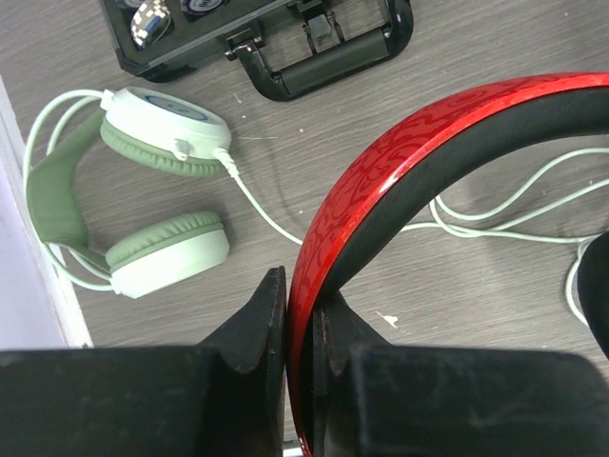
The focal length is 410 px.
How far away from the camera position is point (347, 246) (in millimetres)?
99

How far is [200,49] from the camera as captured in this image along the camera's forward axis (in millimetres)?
339

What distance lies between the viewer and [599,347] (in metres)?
0.337

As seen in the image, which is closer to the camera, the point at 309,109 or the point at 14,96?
the point at 309,109

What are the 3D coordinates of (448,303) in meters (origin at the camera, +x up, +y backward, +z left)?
(-0.066, -0.360, -0.127)

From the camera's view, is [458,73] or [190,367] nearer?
[190,367]

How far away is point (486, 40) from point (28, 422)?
1.249 ft

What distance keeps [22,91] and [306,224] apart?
0.335m

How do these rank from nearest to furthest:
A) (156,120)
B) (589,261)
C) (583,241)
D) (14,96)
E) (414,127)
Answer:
(414,127), (589,261), (156,120), (583,241), (14,96)

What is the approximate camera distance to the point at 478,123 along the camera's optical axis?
9.5 centimetres

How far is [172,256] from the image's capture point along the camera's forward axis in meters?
0.312

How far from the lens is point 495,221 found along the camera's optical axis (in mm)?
343

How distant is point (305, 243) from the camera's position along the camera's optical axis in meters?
0.114

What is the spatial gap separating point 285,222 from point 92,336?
0.843ft

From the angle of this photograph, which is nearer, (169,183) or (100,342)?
(169,183)

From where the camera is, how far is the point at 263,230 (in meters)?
0.390

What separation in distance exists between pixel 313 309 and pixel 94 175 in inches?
15.57

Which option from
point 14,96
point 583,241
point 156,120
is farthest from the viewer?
point 14,96

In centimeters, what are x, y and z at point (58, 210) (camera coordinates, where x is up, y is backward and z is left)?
(1.8, -41.1, 24.7)

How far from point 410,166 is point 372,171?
0.010m

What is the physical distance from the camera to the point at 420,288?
0.364 m

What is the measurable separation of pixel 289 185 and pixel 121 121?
149mm

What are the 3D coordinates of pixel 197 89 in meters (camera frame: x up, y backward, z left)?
(0.130, -0.387, 0.101)
